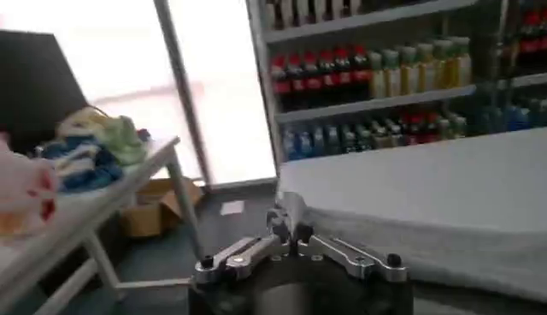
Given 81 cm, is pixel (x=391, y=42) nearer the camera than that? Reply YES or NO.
NO.
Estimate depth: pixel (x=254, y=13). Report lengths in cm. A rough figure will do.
109 cm.
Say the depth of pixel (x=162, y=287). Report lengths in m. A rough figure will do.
1.35 m.
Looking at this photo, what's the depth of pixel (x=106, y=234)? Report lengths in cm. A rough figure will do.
162 cm.
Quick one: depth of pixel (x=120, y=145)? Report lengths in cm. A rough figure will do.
82 cm.
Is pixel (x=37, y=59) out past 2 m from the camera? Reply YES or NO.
NO.
